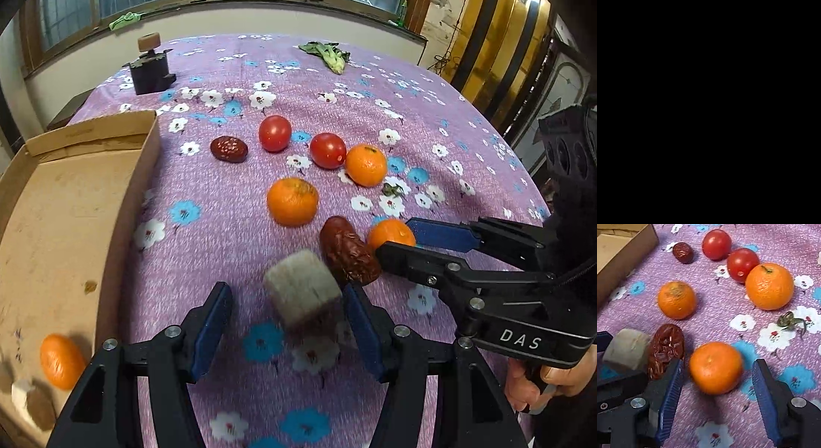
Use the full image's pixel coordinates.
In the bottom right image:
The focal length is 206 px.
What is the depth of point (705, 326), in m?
0.16
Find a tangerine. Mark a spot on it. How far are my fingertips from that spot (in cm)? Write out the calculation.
Where the fingertips would meet: pixel (718, 367), depth ≈ 12.9 cm
Tangerine: pixel (716, 368), depth ≈ 11.2 cm
Ahead = object depth - fingertip depth = 11.2 - 12.9 = -1.7 cm
Right of the fingertips ≈ -0.1 cm
Down from the fingertips ≈ -0.4 cm
Distance = √(ahead² + right² + down²) = √((-1.7)² + (-0.1)² + (-0.4)²) = 1.7 cm
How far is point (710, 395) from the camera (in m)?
0.13
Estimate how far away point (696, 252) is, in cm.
22.8
